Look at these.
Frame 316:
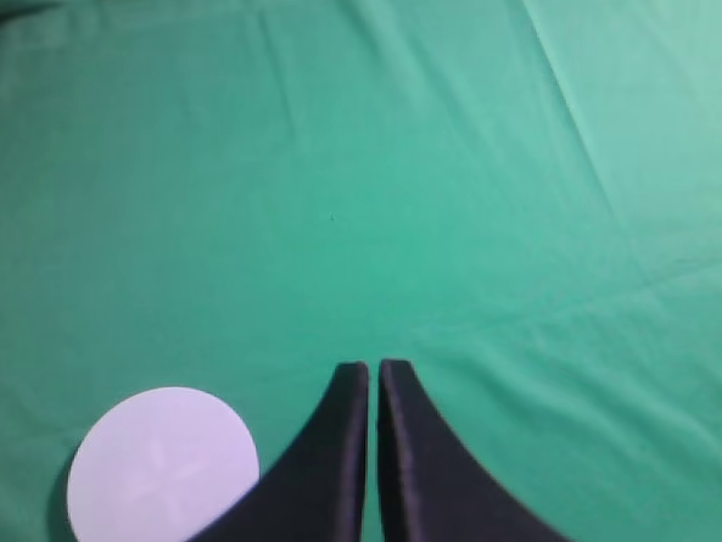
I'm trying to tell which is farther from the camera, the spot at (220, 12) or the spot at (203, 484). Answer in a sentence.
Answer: I think the spot at (220, 12).
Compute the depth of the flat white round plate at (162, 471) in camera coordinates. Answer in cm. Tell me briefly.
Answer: About 40.4 centimetres.
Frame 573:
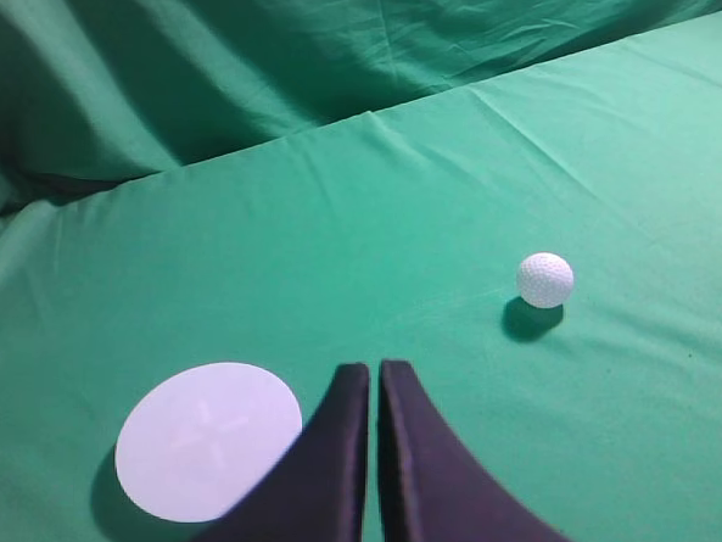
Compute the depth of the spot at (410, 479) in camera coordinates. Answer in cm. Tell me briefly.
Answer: About 7.8 centimetres.
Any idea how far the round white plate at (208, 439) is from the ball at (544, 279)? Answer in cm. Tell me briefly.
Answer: Straight line: 25.3 centimetres.
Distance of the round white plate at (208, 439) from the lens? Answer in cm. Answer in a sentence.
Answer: It's 39.2 centimetres away.
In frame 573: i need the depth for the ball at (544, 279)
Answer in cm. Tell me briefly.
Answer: 42.5 centimetres from the camera.
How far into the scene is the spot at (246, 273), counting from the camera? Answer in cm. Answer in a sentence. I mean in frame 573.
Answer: Its depth is about 53.1 centimetres.
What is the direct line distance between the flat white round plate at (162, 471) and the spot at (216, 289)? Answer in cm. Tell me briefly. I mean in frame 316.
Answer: Close to 13.2 centimetres.
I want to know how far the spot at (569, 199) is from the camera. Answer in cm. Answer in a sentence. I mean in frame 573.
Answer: I'd estimate 54.6 centimetres.
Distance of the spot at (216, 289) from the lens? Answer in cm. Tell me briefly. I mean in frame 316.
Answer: Around 45.7 centimetres.
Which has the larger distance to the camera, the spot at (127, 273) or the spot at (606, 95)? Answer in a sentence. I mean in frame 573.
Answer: It's the spot at (606, 95).
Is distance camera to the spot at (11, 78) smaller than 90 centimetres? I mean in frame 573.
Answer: Yes.
